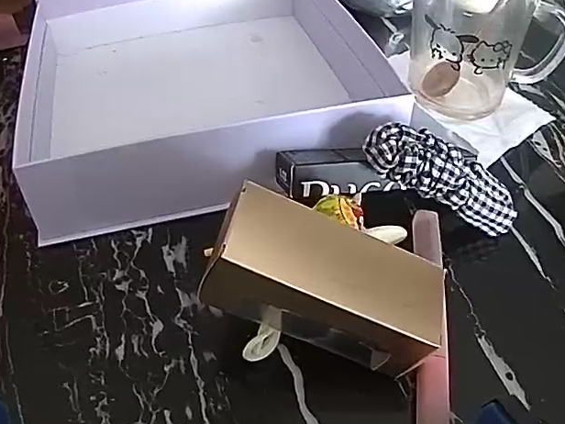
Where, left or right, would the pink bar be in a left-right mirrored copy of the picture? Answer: left
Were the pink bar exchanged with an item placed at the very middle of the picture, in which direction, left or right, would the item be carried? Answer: right
